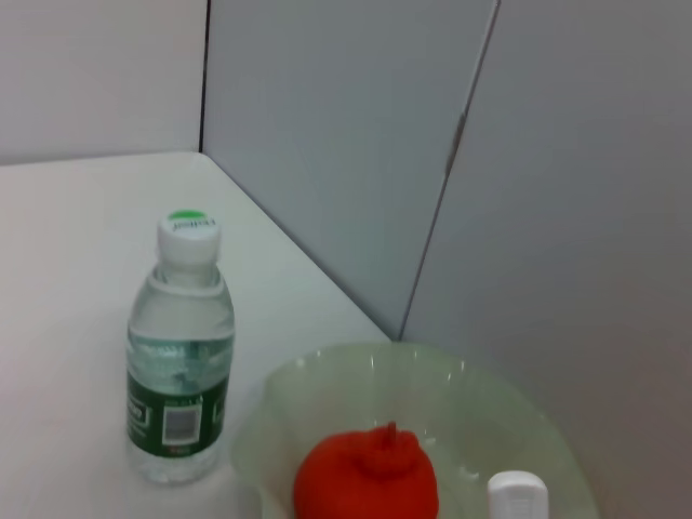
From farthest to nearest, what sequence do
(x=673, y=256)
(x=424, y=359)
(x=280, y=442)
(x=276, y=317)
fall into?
(x=276, y=317) > (x=424, y=359) > (x=280, y=442) > (x=673, y=256)

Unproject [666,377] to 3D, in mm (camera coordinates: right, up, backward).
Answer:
(174, -65, -368)

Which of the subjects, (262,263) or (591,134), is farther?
(262,263)

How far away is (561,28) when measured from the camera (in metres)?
0.378

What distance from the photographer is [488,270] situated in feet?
1.523

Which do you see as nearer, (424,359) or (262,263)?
(424,359)

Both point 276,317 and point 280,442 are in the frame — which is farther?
point 276,317

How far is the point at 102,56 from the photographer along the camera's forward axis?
708 millimetres

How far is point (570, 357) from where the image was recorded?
0.420 metres

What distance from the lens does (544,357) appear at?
43.8 cm

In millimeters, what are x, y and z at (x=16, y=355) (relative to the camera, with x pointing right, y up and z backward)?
(-243, -68, -479)

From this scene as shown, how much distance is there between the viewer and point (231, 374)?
50.3cm

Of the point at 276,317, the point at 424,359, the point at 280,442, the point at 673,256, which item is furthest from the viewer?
the point at 276,317

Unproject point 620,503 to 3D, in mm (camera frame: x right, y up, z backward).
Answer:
(165, -150, -410)

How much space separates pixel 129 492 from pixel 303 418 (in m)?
0.114

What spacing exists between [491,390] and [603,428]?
0.078 m

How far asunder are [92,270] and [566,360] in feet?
1.315

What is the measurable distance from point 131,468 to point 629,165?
13.69 inches

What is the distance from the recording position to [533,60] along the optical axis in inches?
15.67

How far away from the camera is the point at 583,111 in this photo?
37.8 centimetres

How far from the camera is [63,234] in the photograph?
0.616 m

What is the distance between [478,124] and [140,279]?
1.062ft

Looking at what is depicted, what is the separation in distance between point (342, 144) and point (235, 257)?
0.512ft
